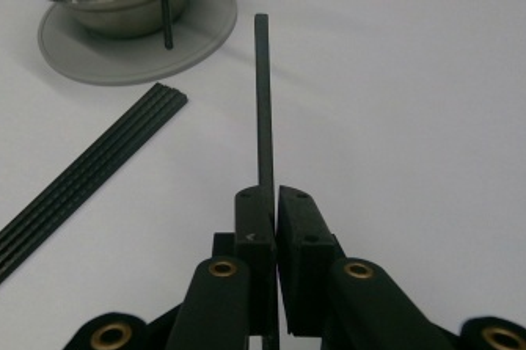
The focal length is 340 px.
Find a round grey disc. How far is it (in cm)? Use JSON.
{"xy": [96, 60], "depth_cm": 24.6}
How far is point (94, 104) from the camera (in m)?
0.229
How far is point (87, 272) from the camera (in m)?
0.169
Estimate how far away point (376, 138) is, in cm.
20.1
